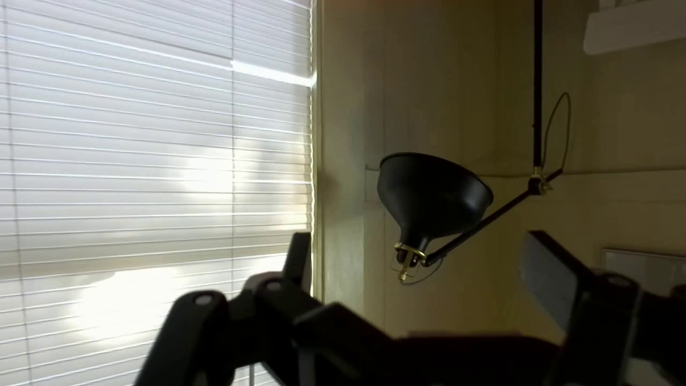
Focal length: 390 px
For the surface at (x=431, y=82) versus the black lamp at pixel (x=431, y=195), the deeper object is the surface at (x=431, y=82).
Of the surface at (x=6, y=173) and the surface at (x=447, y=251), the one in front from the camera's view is the surface at (x=6, y=173).
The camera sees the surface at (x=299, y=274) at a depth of 12.5 centimeters.
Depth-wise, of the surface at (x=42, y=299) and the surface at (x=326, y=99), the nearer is the surface at (x=42, y=299).
